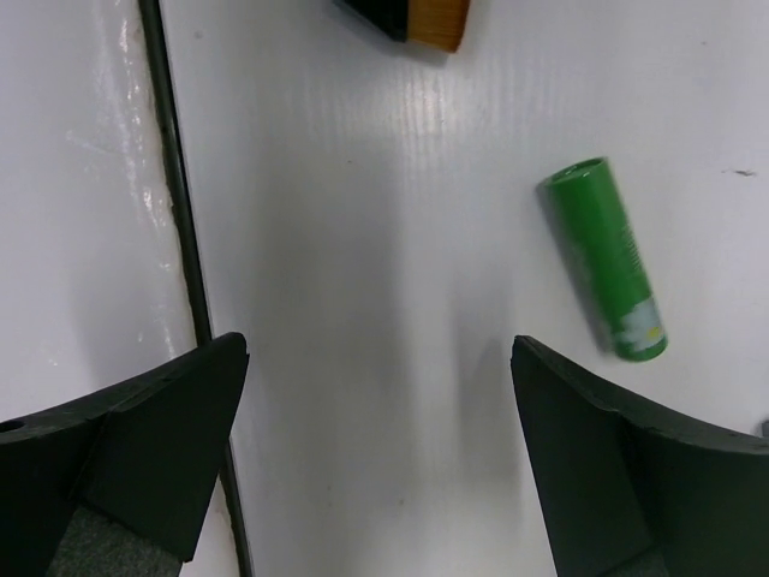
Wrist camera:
[request] If this photo were mirrored left to right, would the green tube end up on the left half?
a) yes b) no
[reply] a
[request] Sharing only one half of the picture, right or left, which half would mostly leave out the green tube?
a) right b) left
[reply] b
